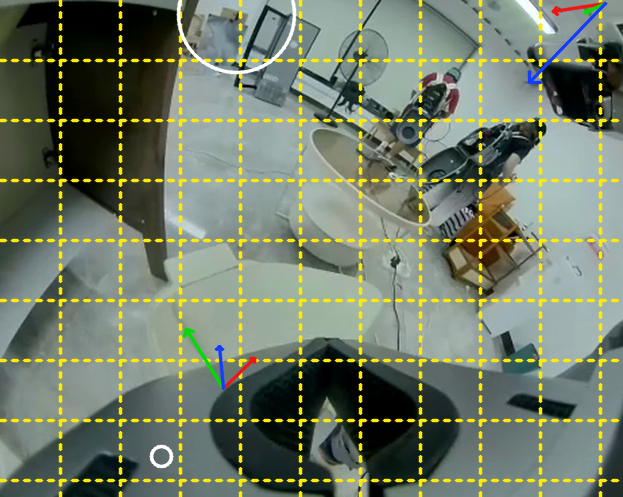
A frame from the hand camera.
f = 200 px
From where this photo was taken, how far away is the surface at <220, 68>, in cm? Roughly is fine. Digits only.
241

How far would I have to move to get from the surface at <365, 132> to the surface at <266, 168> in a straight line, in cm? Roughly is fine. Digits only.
293

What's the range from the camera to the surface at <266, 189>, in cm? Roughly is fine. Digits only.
111

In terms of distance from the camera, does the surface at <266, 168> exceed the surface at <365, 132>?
Nope

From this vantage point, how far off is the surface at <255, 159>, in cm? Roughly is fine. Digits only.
125

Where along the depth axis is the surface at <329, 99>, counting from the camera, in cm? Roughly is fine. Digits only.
308

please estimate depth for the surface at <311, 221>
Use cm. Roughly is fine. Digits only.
80

